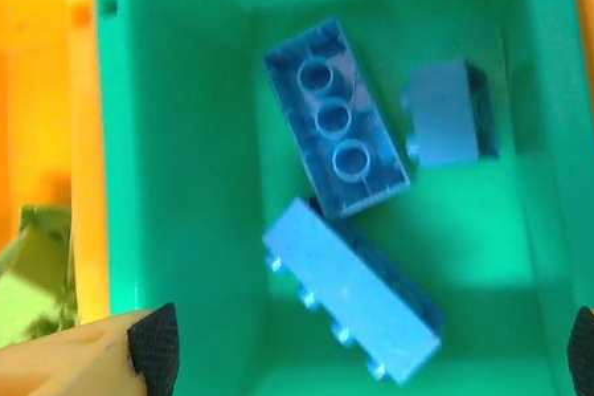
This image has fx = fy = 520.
Input: Which side edge of the image, left or right, would the orange bin at (21,93) reach if pushed sideways along the longest route out?
Output: right
Input: Tapping the orange bin at (21,93) on its left edge sends it which way, away from the centre or toward the centre of the image?
Output: toward the centre
